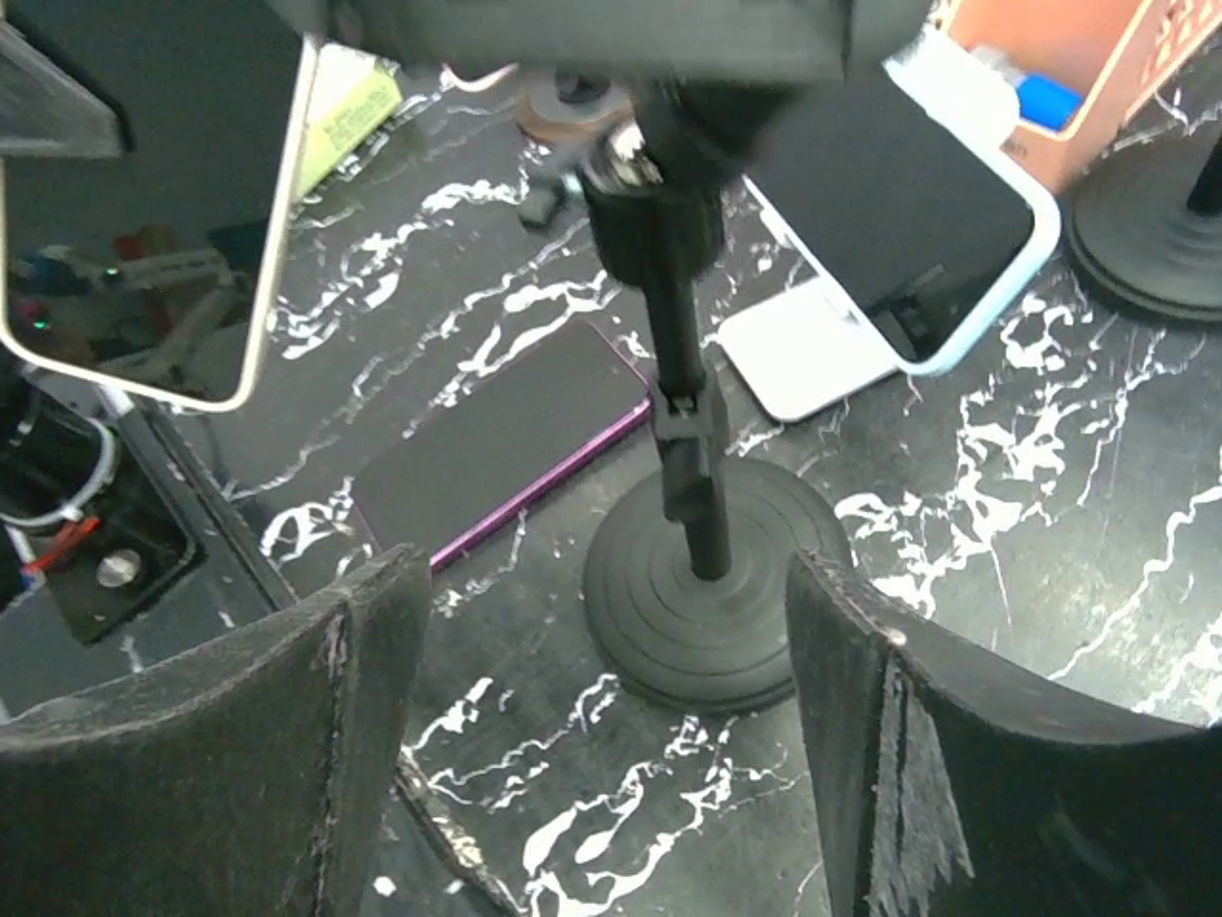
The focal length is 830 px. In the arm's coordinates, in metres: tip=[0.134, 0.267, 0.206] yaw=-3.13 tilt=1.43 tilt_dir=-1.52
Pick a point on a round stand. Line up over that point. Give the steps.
Round stand: at (688, 631)
Where the gripper would land: (734, 780)
Gap right in the picture ~ -0.013 m
Gap up in the picture ~ 0.054 m
Picture right, in the arm's axes = (cos(yaw), sin(yaw)) = (cos(-3.13), sin(-3.13)) = (-1.000, -0.012)
Picture up, in the arm's axes = (-sin(yaw), cos(yaw)) = (0.012, -1.000)
Move = gap right * picture right + gap up * picture up = -0.013 * (-1.000, -0.012) + 0.054 * (0.012, -1.000) = (0.014, -0.054) m
New position = tip + move = (0.134, 0.267) + (0.014, -0.054) = (0.148, 0.213) m
Length of the move = sqrt(0.014**2 + (-0.054)**2) = 0.056 m
Lined up to begin with (within 0.02 m)? 0.056 >= 0.02, so no
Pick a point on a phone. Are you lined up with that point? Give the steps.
Phone: at (136, 237)
Where the gripper would land: (734, 780)
Gap right in the picture ~ -0.145 m
Gap up in the picture ~ 0.121 m
Picture right, in the arm's axes = (cos(yaw), sin(yaw)) = (cos(-3.13), sin(-3.13)) = (-1.000, -0.012)
Picture up, in the arm's axes = (-sin(yaw), cos(yaw)) = (0.012, -1.000)
Move = gap right * picture right + gap up * picture up = -0.145 * (-1.000, -0.012) + 0.121 * (0.012, -1.000) = (0.146, -0.119) m
New position = tip + move = (0.134, 0.267) + (0.146, -0.119) = (0.280, 0.148) m
Length of the move = sqrt(0.146**2 + (-0.119)**2) = 0.188 m
Lined up (within 0.02 m)? 0.188 >= 0.02, so no
